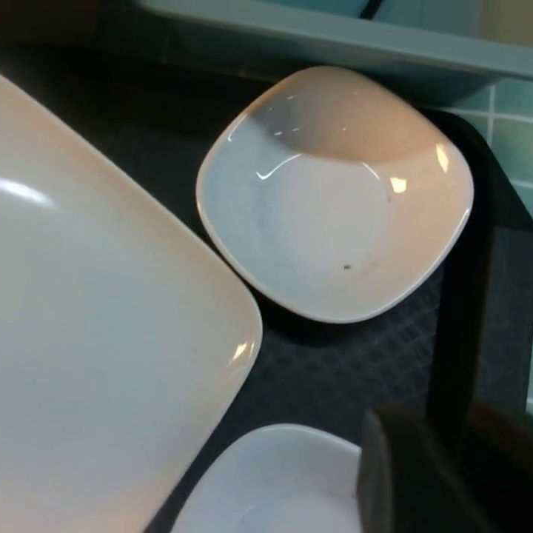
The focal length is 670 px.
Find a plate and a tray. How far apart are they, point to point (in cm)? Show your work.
Plate: pixel (335, 182), depth: about 36.8 cm
Tray: pixel (437, 354), depth: about 34.6 cm
Difference across the image: about 10.3 cm
Depth difference = 36.8 - 34.6 = 2.2 cm
Straight-line distance = sqrt(difference across the image^2 + depth difference^2) = sqrt(10.3^2 + 2.2^2) = 10.5 cm
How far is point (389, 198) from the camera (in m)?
0.364
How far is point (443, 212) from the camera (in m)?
0.343
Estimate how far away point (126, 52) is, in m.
0.393
